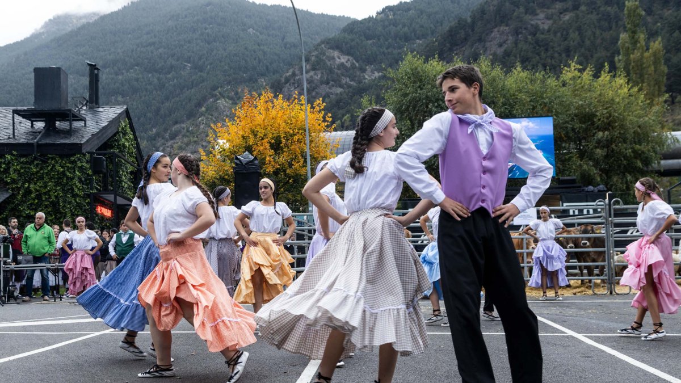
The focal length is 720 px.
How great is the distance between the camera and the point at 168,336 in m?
5.79

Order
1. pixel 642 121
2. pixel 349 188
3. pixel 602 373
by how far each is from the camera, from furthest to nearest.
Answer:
pixel 642 121, pixel 602 373, pixel 349 188

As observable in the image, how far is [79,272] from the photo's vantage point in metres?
17.2

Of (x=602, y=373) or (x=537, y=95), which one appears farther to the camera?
(x=537, y=95)

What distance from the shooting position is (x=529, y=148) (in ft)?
14.5

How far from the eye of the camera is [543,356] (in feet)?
22.4

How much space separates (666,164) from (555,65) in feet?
118

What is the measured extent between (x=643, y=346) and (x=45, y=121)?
1071 inches

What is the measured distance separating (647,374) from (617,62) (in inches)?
2167

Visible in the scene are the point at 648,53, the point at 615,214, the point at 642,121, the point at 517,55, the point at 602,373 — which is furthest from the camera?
the point at 517,55

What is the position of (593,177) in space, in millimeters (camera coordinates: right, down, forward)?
(13431, -754, 38438)

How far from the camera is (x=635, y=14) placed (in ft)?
184

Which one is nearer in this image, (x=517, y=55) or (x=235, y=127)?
(x=235, y=127)

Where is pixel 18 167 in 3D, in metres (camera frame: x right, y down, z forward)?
(-12.38, -0.94, 27.81)

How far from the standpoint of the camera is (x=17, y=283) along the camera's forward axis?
58.0 feet

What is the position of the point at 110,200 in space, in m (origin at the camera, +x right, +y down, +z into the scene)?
(-8.86, 0.35, 27.94)

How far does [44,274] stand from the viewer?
17.4m

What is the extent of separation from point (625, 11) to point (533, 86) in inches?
802

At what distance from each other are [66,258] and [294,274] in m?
11.0

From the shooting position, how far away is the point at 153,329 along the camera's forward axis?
5.75 metres

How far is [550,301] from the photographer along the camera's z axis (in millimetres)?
13914

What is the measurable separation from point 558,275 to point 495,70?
30.0 m

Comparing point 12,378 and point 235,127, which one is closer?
point 12,378
